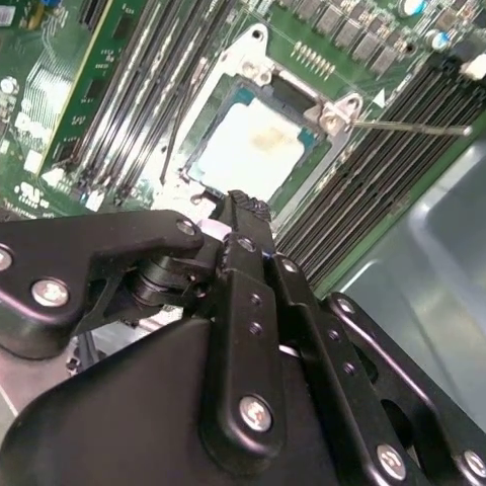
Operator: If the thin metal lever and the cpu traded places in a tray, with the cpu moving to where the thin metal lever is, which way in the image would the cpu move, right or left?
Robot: Right.
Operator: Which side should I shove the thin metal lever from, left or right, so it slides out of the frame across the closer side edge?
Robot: Left.
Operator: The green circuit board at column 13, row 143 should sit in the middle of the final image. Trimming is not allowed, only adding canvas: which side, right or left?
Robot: Left.
